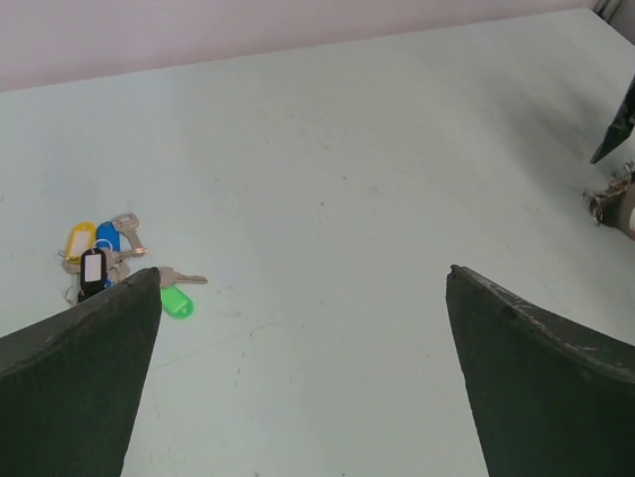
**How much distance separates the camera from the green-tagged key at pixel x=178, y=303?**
17.6 inches.

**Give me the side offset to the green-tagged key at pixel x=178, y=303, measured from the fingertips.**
Left: 4.6 inches.

